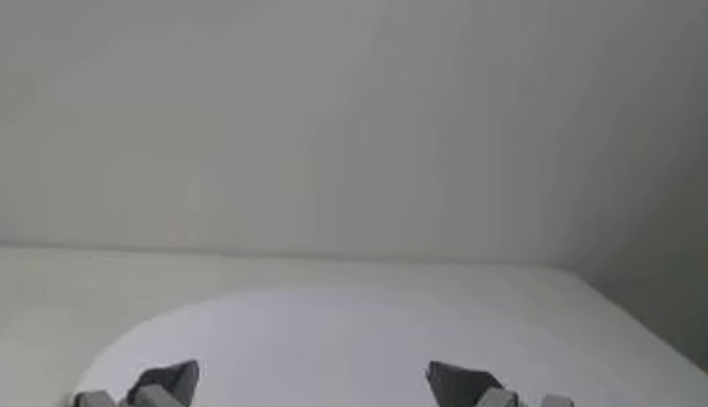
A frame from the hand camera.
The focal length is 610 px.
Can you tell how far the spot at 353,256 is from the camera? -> Roughly 0.671 metres
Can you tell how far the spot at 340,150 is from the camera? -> Roughly 0.644 metres
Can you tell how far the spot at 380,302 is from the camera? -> Roughly 0.487 metres
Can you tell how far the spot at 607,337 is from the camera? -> Roughly 0.519 metres
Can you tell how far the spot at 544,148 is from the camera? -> Roughly 0.665 metres
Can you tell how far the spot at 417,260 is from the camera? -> Roughly 0.679 metres
